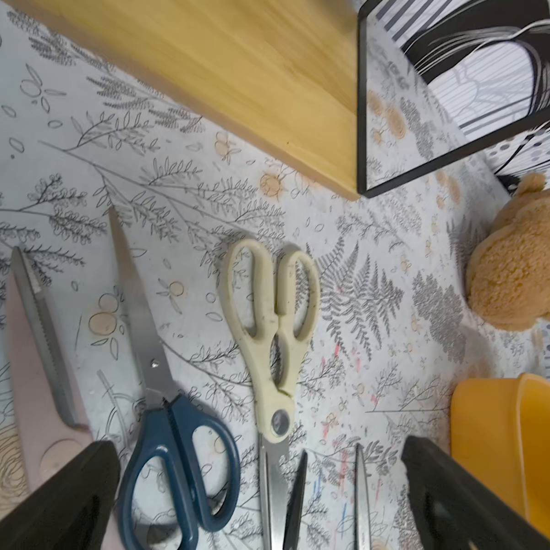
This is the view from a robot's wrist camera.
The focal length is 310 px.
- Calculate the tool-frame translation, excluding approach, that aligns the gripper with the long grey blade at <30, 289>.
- 9.7 cm to the left, 2.2 cm up
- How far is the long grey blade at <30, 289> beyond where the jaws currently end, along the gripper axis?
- 5.6 cm
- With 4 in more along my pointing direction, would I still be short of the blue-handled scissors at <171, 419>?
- no
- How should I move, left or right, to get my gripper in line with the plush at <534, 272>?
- right
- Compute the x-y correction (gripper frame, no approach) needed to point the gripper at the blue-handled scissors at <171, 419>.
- 4.3 cm to the left, 4.6 cm down
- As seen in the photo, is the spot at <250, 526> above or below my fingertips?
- below
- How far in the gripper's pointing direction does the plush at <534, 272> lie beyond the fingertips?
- 24.4 cm
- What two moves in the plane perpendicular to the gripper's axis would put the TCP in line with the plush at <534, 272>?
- 30.9 cm to the right, 6.1 cm down
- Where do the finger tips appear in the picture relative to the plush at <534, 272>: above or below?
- below
